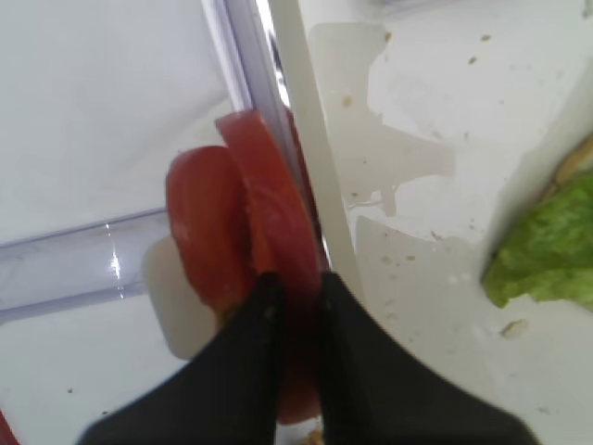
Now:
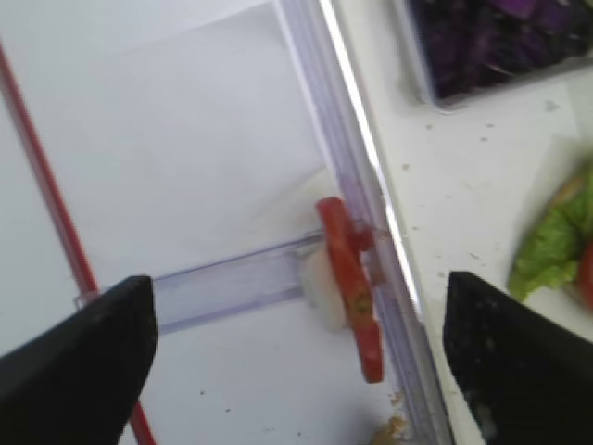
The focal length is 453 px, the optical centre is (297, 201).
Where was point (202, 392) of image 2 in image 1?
[70, 390]
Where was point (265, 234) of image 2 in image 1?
[138, 191]
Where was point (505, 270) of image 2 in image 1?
[480, 260]
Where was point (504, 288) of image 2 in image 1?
[475, 286]
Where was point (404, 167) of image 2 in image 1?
[345, 101]
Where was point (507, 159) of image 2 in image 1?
[503, 96]
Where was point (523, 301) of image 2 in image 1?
[505, 305]
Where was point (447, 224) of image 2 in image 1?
[403, 192]
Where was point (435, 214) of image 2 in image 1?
[386, 176]
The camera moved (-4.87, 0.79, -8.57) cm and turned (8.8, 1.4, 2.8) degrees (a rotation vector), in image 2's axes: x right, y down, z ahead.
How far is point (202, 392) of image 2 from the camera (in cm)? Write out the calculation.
In image 1: (70, 390)
Lens distortion: small
Without the rotation = (70, 390) rotated by (-8.8, -1.4, -2.8) degrees = (48, 494)
Disparity in x = 48 − 202 = -154 px
Pixels from centre = 48 − 297 = -249 px
Depth = (focal length × move right − pixels from centre × move ahead) ÷ disparity = (453 × (-4.87) − (-249) × (-8.57)) ÷ (-154) = (-2206.11 − 2133.93) ÷ (-154) = -4340.04 ÷ (-154) = 28.2 cm
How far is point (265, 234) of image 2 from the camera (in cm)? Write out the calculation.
In image 1: (138, 191)
Lens distortion: small
Without the rotation = (138, 191) rotated by (-8.8, -1.4, -2.8) degrees = (125, 269)
Disparity in x = 125 − 265 = -140 px
Pixels from centre = 125 − 297 = -172 px
Depth = (focal length × move right − pixels from centre × move ahead) ÷ disparity = (453 × (-4.87) − (-172) × (-8.57)) ÷ (-140) = (-2206.11 − 1474.04) ÷ (-140) = -3680.15 ÷ (-140) = 26.3 cm
